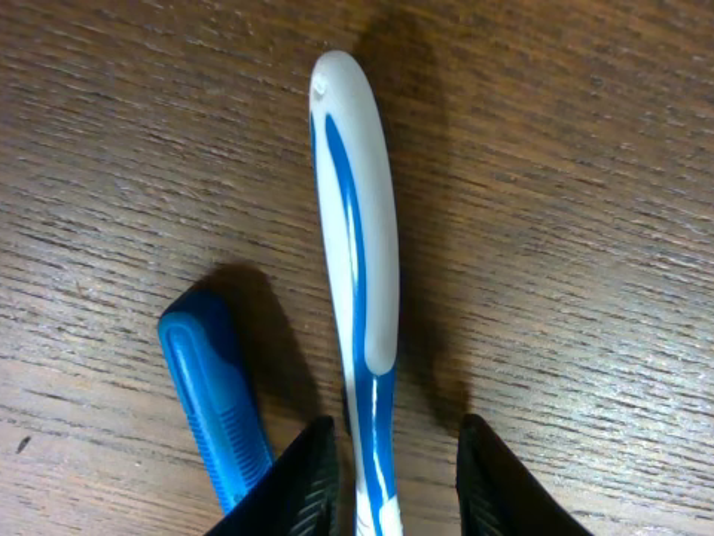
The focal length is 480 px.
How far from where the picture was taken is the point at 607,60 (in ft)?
0.212

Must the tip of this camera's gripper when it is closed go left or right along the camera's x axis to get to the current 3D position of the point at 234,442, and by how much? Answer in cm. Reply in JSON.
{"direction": "left", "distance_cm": 3.1}

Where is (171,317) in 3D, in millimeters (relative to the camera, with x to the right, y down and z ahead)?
(-31, 8, 84)

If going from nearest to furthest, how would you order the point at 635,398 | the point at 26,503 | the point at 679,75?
the point at 679,75
the point at 635,398
the point at 26,503

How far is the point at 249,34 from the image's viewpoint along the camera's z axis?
0.071 m

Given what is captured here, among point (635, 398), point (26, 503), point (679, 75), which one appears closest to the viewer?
point (679, 75)

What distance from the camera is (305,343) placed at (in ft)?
0.308

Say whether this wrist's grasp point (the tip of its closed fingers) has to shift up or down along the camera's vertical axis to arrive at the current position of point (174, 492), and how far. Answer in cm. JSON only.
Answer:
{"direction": "down", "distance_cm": 1.9}

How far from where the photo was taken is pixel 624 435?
0.304ft

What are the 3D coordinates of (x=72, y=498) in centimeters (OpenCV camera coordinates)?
(-6.9, 5.6, 12.4)

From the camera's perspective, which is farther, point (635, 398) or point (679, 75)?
point (635, 398)

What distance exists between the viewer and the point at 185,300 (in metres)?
0.089

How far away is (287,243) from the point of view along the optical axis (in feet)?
0.279

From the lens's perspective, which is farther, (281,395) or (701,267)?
(281,395)

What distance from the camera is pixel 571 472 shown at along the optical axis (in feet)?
0.325

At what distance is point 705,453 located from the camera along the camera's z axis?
92 millimetres

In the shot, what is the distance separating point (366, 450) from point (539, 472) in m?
0.040

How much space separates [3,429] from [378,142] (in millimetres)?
110

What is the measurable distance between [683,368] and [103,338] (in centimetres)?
11.2

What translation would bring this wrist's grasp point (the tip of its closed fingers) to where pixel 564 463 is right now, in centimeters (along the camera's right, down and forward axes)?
(3.6, 0.8, 0.3)

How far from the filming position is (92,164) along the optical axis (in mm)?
84

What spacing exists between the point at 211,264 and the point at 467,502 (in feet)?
0.201

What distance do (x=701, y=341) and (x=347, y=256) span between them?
66mm

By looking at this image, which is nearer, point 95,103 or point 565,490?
point 95,103

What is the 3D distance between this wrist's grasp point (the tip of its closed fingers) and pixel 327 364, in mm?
21

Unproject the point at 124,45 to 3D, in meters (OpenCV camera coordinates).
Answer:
(-0.034, -0.033, 0.075)

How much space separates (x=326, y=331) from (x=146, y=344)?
3.7 cm
